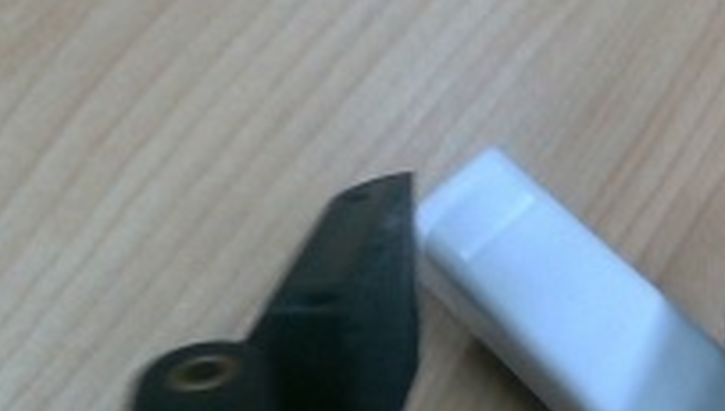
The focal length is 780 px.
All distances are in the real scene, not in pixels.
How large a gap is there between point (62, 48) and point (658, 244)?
0.12 meters

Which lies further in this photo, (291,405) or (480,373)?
(480,373)

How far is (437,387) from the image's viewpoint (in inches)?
4.65

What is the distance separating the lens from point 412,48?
0.485ft

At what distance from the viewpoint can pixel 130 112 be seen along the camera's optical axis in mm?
151

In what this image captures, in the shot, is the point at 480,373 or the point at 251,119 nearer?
the point at 480,373

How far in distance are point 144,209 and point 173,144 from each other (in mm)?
13

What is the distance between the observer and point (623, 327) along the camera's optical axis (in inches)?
3.81

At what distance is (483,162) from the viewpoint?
11.3cm

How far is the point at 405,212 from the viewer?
0.332 ft

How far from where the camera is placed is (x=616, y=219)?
0.412ft

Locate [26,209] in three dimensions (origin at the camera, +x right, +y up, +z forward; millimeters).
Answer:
(-56, -1, 145)

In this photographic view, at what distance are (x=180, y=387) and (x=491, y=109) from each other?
0.09 meters

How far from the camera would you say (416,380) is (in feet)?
0.39

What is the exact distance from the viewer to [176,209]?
0.14 meters

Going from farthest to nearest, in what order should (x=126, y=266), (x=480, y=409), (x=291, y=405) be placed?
(x=126, y=266) > (x=480, y=409) > (x=291, y=405)

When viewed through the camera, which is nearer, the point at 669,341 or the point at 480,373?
the point at 669,341

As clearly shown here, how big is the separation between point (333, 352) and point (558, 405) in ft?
0.15

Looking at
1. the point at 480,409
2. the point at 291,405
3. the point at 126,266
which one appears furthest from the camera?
the point at 126,266

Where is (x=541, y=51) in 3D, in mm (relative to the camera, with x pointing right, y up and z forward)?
(34, 29, 143)

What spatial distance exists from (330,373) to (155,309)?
6.6 centimetres

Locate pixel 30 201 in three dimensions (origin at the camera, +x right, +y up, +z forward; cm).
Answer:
(-5.6, 0.1, 14.5)
